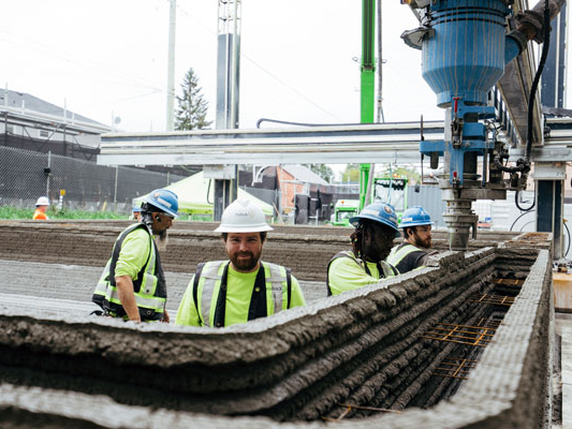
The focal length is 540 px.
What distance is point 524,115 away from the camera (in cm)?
823

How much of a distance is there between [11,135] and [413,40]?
2658 cm

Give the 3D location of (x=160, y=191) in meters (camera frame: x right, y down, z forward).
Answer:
(-0.98, -0.18, 4.24)

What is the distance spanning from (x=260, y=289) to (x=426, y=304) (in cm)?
87

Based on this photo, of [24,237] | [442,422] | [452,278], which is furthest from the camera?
[24,237]

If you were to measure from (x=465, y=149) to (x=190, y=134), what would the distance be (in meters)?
9.13

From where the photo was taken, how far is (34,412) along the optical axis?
102 centimetres

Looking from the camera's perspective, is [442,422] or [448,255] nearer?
[442,422]

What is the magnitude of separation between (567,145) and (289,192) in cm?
3767

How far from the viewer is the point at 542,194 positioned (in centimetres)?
1091

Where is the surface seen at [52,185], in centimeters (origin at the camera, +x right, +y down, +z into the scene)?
(-854, -108, 1985)

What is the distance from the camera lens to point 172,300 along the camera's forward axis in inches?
267

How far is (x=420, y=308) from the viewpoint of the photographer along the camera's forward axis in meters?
2.65

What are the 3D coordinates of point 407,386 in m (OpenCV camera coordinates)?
(0.51, 0.72, 2.27)

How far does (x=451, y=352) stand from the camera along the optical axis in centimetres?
298

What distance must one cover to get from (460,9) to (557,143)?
584 centimetres

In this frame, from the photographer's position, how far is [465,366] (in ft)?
9.79

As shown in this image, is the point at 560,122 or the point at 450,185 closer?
the point at 450,185

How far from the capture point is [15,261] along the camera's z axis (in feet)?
25.0

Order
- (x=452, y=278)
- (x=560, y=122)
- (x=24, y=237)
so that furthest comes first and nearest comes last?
(x=560, y=122) > (x=24, y=237) > (x=452, y=278)

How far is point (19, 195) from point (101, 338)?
19.3 m

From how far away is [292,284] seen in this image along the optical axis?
3.04m
